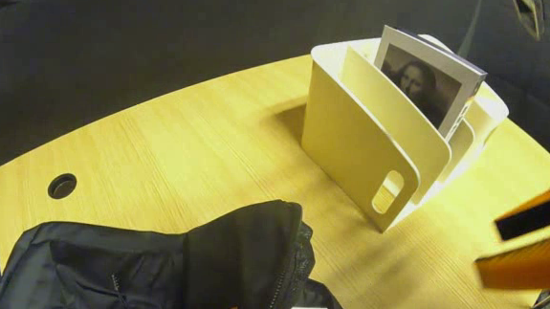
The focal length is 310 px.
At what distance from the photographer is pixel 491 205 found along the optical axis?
19.91 inches

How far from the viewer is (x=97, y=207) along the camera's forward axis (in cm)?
42.0

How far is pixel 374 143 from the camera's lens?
0.38m

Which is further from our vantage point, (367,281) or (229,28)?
(229,28)

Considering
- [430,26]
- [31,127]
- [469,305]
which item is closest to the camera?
[469,305]

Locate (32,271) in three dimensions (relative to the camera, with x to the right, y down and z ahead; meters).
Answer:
(-0.287, 0.146, 0.252)

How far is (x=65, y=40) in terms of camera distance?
37.8cm

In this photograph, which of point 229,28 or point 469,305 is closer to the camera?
point 469,305

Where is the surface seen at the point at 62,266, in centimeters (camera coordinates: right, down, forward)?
(-24.8, 14.1, 27.2)

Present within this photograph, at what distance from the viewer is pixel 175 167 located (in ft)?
1.61

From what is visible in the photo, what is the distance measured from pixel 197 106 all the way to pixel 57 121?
0.29 m

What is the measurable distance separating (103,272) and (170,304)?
3.58 inches

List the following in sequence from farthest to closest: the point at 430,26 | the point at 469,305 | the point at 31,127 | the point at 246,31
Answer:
the point at 430,26, the point at 246,31, the point at 31,127, the point at 469,305

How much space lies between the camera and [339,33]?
757 mm

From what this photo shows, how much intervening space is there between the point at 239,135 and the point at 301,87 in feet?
0.74

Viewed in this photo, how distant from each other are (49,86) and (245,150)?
38.2cm

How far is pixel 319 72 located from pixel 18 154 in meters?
0.60

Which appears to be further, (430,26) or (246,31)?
(430,26)

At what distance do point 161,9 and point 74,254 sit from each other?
451 millimetres

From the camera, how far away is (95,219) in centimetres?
40.3

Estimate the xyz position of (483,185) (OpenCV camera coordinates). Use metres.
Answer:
(0.447, 0.053, 0.542)

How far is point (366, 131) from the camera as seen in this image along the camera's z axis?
0.39 meters

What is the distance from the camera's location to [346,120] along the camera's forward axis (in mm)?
412
